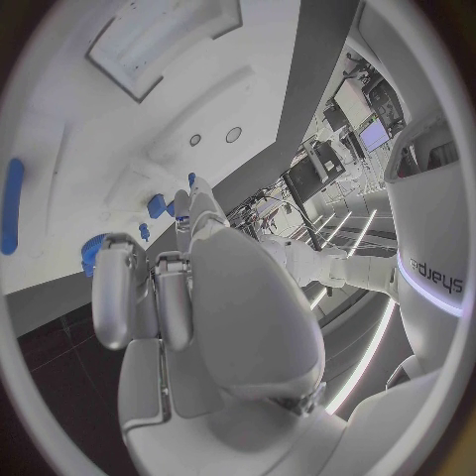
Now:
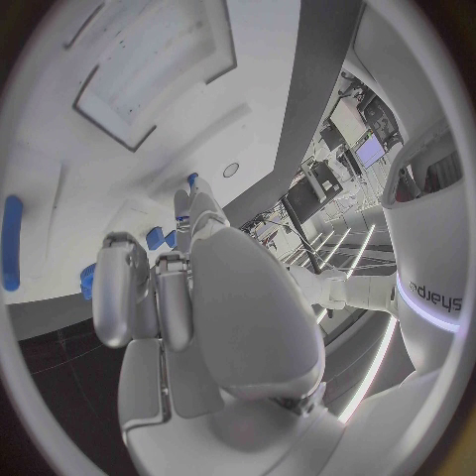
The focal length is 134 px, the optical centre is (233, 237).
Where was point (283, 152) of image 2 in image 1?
[285, 122]
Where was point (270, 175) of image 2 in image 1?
[272, 146]
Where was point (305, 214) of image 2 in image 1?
[307, 193]
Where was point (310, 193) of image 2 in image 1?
[312, 173]
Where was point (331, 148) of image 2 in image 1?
[334, 128]
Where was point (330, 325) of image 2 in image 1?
[329, 305]
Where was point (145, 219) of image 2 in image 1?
[147, 184]
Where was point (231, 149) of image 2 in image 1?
[235, 111]
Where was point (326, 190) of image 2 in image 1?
[328, 171]
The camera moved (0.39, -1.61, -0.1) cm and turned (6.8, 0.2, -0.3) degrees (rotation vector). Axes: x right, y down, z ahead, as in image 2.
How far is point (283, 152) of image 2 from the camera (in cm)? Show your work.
In image 1: (285, 122)
Lens distortion: too large to triangulate
Estimated depth ≈ 21.1 cm
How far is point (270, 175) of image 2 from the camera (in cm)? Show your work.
In image 1: (272, 146)
Lens distortion: too large to triangulate
Estimated depth ≈ 27.0 cm
